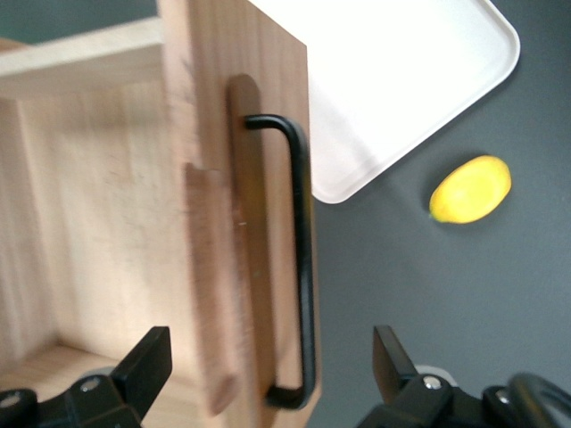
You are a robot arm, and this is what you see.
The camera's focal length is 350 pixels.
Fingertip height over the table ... 11.7 in
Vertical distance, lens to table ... 16.6 in
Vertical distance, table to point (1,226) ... 10.0 in
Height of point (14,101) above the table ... 8.9 in
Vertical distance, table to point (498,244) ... 0.0 in
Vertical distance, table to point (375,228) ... 0.0 in
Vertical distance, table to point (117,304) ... 8.6 in
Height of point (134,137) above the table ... 8.5 in
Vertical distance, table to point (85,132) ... 8.6 in
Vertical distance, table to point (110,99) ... 8.6 in
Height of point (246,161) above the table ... 10.6 in
